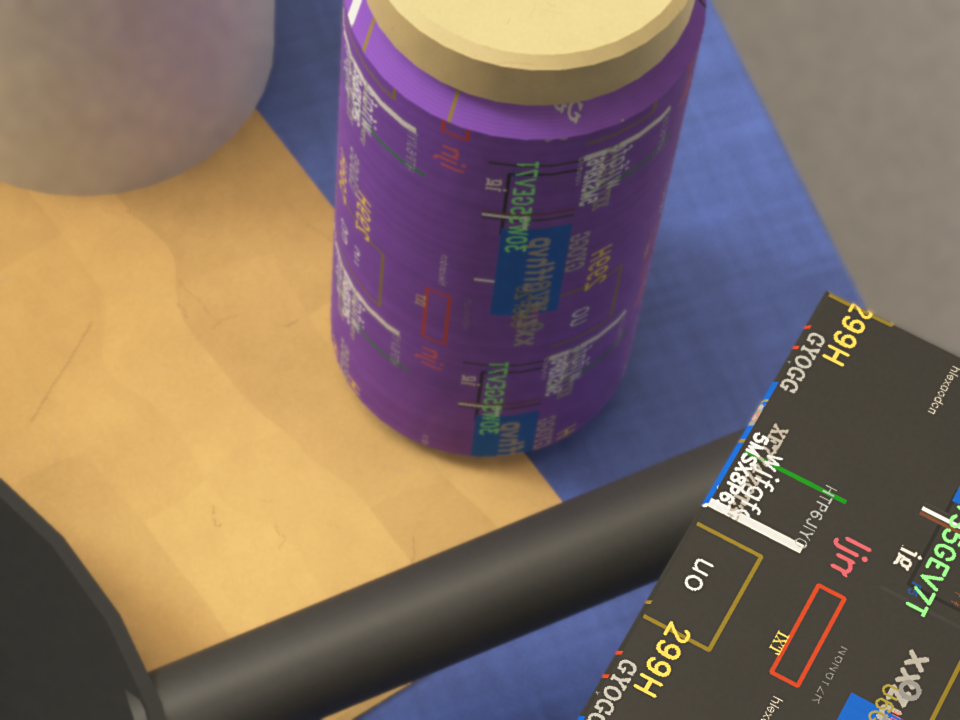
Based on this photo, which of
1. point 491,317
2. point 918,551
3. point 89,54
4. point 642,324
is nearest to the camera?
point 918,551

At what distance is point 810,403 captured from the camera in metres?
0.394

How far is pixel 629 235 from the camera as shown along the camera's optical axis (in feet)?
1.849

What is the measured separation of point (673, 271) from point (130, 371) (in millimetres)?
130

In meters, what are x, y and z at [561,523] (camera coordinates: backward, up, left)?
(-0.556, -0.033, -0.016)

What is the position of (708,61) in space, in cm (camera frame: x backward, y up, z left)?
(-69.2, 7.4, -5.7)

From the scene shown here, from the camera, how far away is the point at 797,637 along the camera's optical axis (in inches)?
14.80

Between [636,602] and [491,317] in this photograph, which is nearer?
[491,317]

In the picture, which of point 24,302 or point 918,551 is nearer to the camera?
point 918,551

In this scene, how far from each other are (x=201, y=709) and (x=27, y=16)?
15.7 centimetres

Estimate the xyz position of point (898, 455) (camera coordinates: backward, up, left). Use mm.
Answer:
(-391, -13, -59)

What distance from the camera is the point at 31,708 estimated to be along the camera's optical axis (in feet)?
1.891

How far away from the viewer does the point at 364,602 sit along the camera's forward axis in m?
0.553

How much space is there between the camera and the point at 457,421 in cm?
61.1

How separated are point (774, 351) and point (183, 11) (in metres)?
0.158

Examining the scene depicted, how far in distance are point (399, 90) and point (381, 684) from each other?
0.393ft

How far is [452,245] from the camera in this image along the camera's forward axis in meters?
0.551

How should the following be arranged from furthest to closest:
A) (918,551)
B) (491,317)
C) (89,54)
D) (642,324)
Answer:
1. (642,324)
2. (89,54)
3. (491,317)
4. (918,551)

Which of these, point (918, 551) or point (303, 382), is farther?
point (303, 382)

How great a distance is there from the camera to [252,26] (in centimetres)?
64.4

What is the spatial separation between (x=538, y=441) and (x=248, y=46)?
0.380 ft

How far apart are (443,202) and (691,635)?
18.2 cm

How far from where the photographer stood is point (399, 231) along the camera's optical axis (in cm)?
55.8
